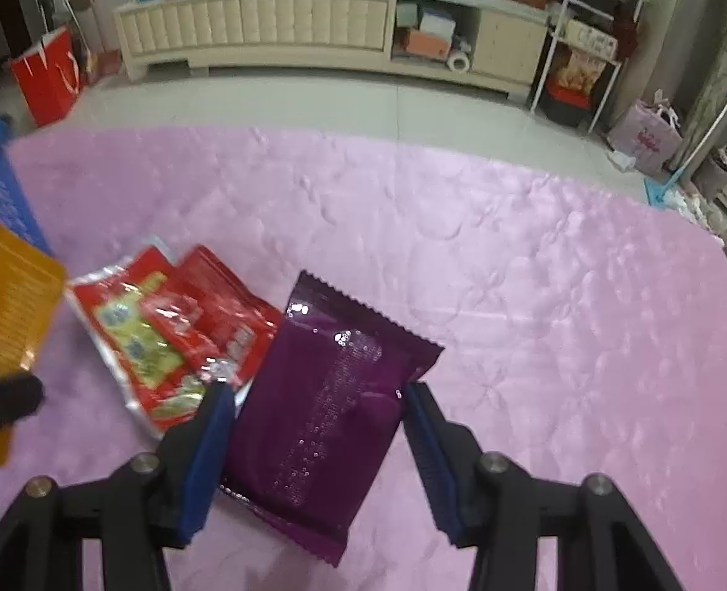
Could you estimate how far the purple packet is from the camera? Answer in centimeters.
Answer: 11.6
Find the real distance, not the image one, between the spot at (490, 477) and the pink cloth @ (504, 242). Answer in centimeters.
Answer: 23.3
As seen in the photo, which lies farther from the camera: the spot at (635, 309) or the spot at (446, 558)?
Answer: spot at (635, 309)
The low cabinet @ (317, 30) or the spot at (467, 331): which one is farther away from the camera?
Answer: low cabinet @ (317, 30)
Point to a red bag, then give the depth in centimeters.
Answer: (50, 74), 90.5 centimetres
